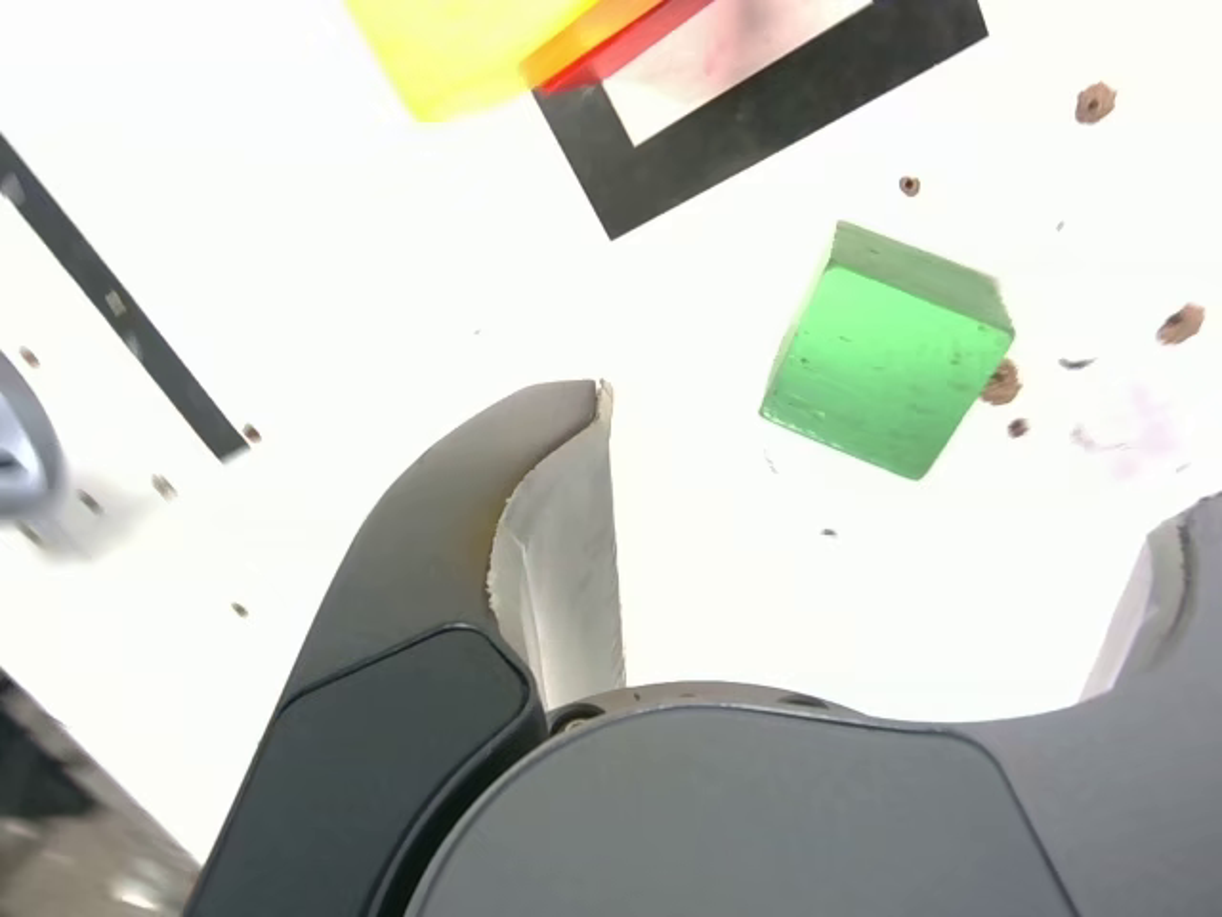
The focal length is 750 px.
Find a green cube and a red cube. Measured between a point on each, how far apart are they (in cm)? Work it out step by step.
Green cube: at (884, 348), depth ≈ 15.3 cm
Red cube: at (638, 35), depth ≈ 15.2 cm
Difference in the image plane ≈ 8.2 cm
Depth difference = 15.3 - 15.2 = 0.1 cm
Straight-line distance = √(difference in the image plane² + depth difference²) = √(8.2² + 0.1²) = 8.2 cm
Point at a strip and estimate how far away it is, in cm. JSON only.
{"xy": [117, 308], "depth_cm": 27.2}
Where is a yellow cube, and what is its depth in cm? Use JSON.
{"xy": [468, 39], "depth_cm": 11.1}
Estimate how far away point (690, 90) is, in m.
0.180
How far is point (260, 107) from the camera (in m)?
0.215
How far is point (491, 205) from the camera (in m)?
0.209
